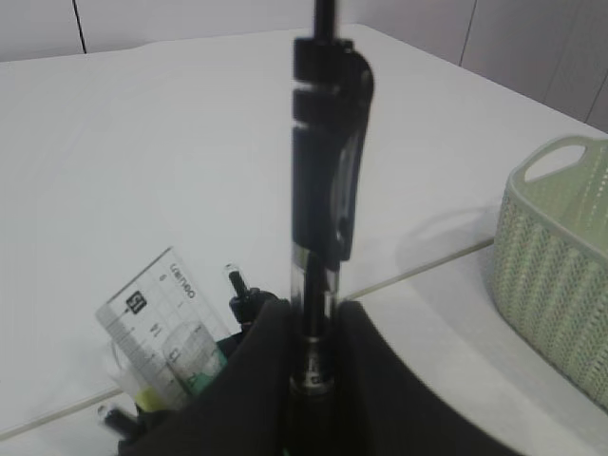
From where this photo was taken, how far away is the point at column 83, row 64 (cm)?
65.2
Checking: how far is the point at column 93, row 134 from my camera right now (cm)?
49.1
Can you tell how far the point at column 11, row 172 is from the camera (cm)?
42.6
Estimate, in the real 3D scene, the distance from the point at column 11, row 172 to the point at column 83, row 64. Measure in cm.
28.6
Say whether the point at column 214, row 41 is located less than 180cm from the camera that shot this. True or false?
True
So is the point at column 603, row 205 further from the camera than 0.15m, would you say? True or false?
True
